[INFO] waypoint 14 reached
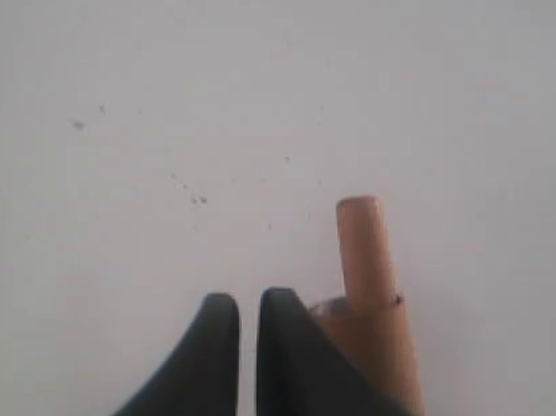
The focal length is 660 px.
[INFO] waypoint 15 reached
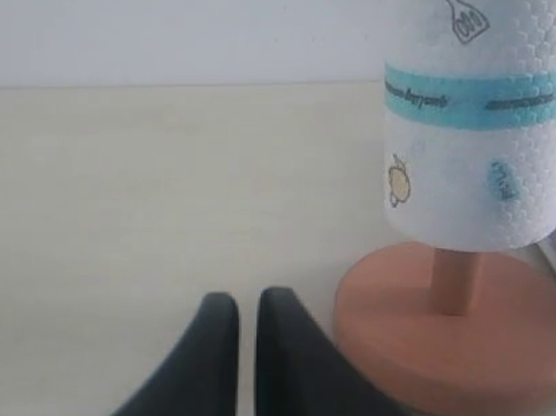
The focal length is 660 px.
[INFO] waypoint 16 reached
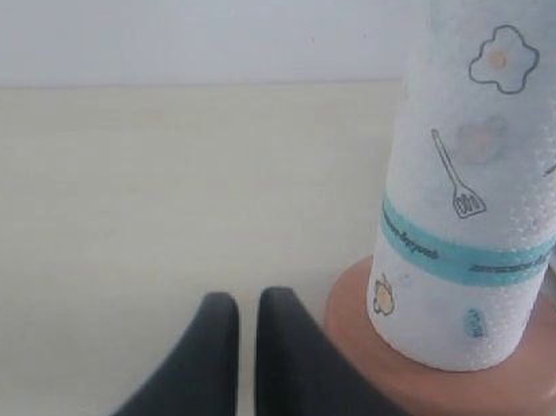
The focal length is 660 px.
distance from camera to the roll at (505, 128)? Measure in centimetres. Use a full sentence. The distance from the camera to the roll at (505, 128) is 24 cm.
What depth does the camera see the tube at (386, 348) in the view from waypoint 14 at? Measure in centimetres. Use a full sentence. The z-distance from the camera to the tube at (386, 348) in the view from waypoint 14 is 32 cm.
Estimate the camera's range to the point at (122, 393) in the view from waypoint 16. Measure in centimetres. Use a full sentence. The point at (122, 393) in the view from waypoint 16 lies at roughly 34 cm from the camera.
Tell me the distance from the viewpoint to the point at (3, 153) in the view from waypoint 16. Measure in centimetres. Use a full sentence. The camera sees the point at (3, 153) in the view from waypoint 16 at a depth of 55 cm.
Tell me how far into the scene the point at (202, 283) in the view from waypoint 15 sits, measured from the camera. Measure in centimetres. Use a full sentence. In camera coordinates, the point at (202, 283) in the view from waypoint 15 has a depth of 41 cm.
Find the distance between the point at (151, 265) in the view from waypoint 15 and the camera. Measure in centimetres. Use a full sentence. The point at (151, 265) in the view from waypoint 15 appears at a camera distance of 43 cm.
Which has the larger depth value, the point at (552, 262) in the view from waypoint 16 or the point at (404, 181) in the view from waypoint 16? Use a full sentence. Given the point at (552, 262) in the view from waypoint 16 and the point at (404, 181) in the view from waypoint 16, the farther one from the lens is the point at (552, 262) in the view from waypoint 16.
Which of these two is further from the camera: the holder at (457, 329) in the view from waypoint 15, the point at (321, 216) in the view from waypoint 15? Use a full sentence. Of the holder at (457, 329) in the view from waypoint 15 and the point at (321, 216) in the view from waypoint 15, the more distant from the viewpoint is the point at (321, 216) in the view from waypoint 15.
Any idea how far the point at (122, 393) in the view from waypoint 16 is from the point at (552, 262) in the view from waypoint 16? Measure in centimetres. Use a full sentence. The vector from the point at (122, 393) in the view from waypoint 16 to the point at (552, 262) in the view from waypoint 16 has a length of 27 cm.
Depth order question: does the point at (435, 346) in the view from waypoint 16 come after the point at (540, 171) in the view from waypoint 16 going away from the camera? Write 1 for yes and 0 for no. 1
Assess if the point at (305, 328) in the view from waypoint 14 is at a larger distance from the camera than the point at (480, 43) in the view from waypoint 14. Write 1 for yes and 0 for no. 0
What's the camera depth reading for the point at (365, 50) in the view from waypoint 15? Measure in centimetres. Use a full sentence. The point at (365, 50) in the view from waypoint 15 sits 66 cm from the camera.
